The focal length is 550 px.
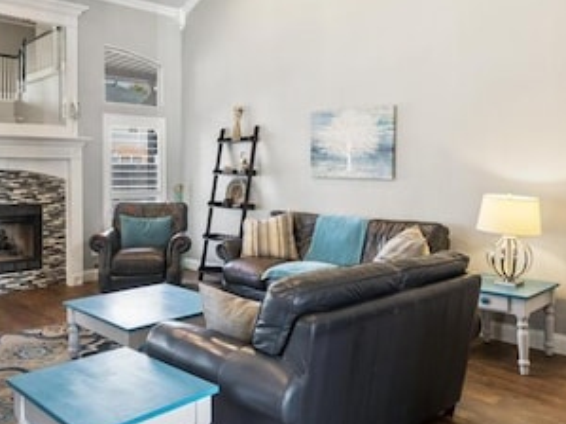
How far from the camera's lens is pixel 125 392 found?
2.09m

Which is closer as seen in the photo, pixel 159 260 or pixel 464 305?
pixel 464 305

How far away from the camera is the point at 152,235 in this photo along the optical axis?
6092mm

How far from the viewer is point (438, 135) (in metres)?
5.02

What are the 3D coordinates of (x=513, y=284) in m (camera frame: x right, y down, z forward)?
(1.63, 0.50, 4.21)

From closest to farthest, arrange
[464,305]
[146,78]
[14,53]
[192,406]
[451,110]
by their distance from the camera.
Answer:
[192,406]
[464,305]
[451,110]
[14,53]
[146,78]

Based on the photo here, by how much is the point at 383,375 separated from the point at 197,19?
585cm

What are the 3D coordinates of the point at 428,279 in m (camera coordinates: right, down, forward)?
(0.71, 0.32, 2.87)

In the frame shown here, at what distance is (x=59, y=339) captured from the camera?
14.3 feet

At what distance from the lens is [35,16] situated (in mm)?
5870

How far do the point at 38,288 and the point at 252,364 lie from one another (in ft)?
15.1

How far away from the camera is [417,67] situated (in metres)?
5.12

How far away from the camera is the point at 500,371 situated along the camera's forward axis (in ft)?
13.4

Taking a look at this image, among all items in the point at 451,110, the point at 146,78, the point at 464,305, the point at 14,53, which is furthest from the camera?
the point at 146,78

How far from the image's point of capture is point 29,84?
593 cm

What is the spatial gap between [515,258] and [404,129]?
1.55 meters

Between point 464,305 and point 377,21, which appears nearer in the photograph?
point 464,305

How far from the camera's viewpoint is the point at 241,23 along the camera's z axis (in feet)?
21.7

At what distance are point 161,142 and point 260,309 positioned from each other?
5.17 m

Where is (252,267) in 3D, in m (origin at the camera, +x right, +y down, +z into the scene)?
(-0.31, 0.51, 5.28)

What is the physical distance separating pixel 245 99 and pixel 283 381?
192 inches

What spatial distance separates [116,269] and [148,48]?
3.16 meters

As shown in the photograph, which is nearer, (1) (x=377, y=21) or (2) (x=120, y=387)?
(2) (x=120, y=387)
